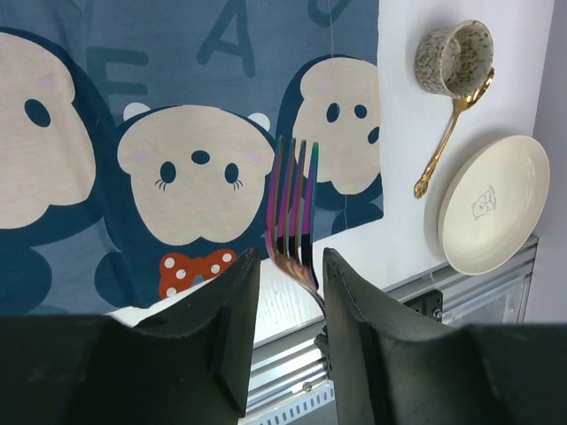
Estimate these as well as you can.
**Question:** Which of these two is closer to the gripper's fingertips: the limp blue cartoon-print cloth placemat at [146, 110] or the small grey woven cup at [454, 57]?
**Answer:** limp blue cartoon-print cloth placemat

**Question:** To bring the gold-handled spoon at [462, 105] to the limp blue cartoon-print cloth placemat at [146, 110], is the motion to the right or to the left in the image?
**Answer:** left

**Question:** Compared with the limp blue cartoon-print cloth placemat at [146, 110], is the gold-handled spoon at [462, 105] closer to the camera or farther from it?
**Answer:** farther

